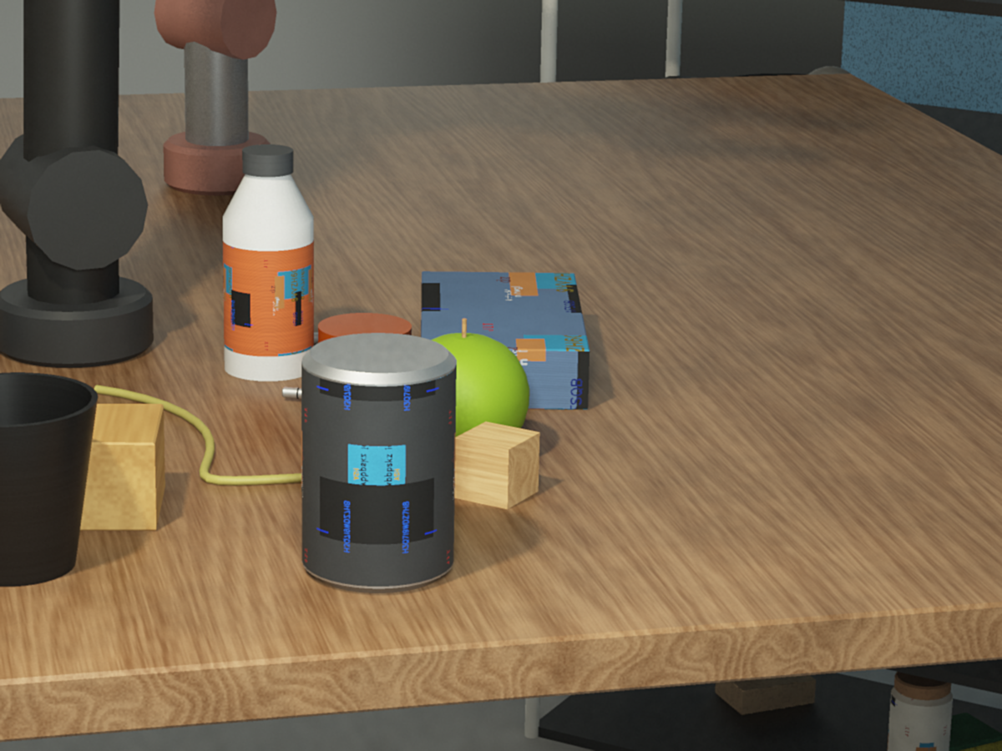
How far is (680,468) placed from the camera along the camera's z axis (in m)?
1.48

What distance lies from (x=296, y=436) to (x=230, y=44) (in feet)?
1.90

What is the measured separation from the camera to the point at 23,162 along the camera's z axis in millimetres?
1633

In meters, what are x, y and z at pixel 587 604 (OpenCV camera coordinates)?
(0.041, 0.109, 1.296)

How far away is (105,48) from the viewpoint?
63.29 inches

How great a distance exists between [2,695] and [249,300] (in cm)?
45.2

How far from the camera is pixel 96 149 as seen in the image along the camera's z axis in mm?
1608

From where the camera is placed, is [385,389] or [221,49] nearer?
[385,389]

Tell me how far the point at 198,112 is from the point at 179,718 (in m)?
0.91

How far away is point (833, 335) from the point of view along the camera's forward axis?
1.74 m

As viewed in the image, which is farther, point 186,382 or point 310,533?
point 186,382

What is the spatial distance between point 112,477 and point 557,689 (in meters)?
0.26

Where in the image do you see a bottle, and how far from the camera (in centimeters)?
(267,269), 159.9 centimeters

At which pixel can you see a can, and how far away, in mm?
[378,461], 1280 mm

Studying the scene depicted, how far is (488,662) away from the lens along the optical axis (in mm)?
1251

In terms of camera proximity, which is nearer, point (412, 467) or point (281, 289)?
point (412, 467)

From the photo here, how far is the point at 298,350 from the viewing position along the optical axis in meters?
1.62

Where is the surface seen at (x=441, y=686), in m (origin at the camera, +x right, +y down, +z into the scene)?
(-0.027, 0.142, 1.249)

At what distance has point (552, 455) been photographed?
1.50 meters
